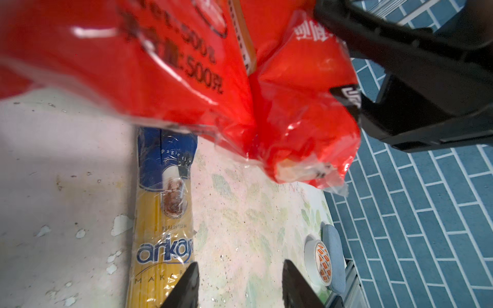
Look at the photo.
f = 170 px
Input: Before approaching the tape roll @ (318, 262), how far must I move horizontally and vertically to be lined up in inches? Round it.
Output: 7 in to the right, 11 in down.
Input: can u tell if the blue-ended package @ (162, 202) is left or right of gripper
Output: Left.
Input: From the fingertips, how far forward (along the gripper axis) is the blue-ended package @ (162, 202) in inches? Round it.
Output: 3 in.
